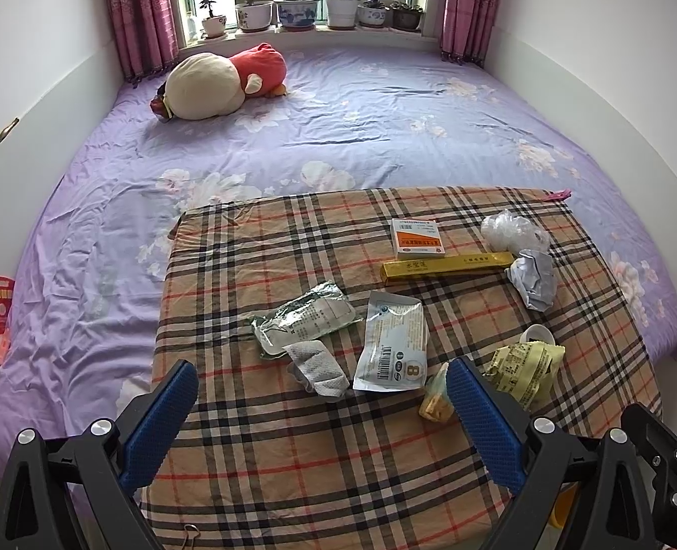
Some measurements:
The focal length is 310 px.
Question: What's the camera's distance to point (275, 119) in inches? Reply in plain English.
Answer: Estimated at 37.6 inches.

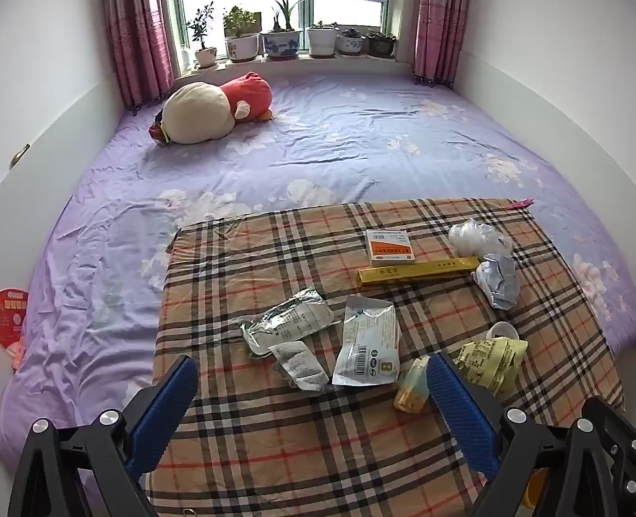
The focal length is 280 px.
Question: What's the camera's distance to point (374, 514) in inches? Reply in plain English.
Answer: Estimated at 6.0 inches.

